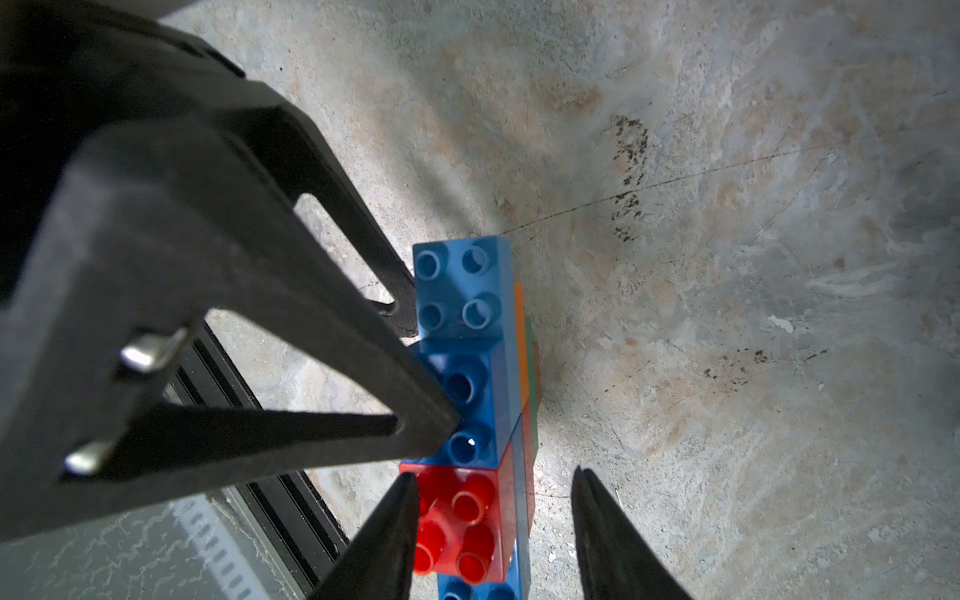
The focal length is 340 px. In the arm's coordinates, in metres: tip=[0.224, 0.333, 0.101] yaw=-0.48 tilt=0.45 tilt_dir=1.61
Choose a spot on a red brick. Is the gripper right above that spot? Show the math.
Red brick: pixel (463, 524)
Spot straight below the gripper: (489, 486)
Gap right in the image ≈ -0.007 m
Gap up in the image ≈ -0.010 m
Image right, in the arm's axes = (cos(yaw), sin(yaw)) = (cos(-0.48), sin(-0.48)) = (0.887, -0.462)
Image up, in the arm's axes = (-sin(yaw), cos(yaw)) = (0.462, 0.887)
Move = gap right × image right + gap up × image up = -0.007 × (0.887, -0.462) + (-0.010) × (0.462, 0.887) = (-0.011, -0.006) m
Target = tip + move = (0.224, 0.333) + (-0.011, -0.006) = (0.213, 0.327) m
Length of the move = √((-0.011)² + (-0.006)²) = 0.013 m
Lined up (within 0.02 m)? 0.013 < 0.02, so yes
